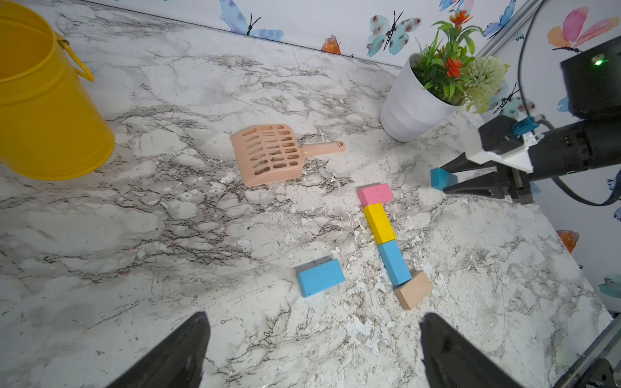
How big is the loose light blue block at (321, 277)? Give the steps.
Actual size ≈ 6.0 cm
Edges: (299, 286), (341, 270)
Size in pixels = √((341 - 299)² + (286 - 270)²) = 45 px
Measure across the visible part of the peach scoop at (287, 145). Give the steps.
Actual size ≈ 8.5 cm
Edges: (283, 124), (295, 178)
Size in pixels = √((295 - 283)² + (178 - 124)²) = 55 px
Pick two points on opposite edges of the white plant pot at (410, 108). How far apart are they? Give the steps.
Actual size ≈ 10.5 cm
Edges: (386, 131), (426, 90)
Size in pixels = √((426 - 386)² + (131 - 90)²) = 57 px
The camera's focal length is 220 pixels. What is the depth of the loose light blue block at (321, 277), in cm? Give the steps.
Depth = focal length × actual size / size in pixels = 220 × 6.0 / 45 = 29.3 cm
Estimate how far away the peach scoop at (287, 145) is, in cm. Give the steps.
Depth = focal length × actual size / size in pixels = 220 × 8.5 / 55 = 34.0 cm
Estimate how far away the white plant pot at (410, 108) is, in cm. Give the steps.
Depth = focal length × actual size / size in pixels = 220 × 10.5 / 57 = 40.5 cm
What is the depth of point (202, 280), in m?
0.244
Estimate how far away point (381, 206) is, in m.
0.357
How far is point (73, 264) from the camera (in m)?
0.213
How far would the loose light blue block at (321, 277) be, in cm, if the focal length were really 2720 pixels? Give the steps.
Depth = focal length × actual size / size in pixels = 2720 × 6.0 / 45 = 362.7 cm
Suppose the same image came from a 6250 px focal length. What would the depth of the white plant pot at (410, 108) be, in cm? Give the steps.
Depth = focal length × actual size / size in pixels = 6250 × 10.5 / 57 = 1151.3 cm
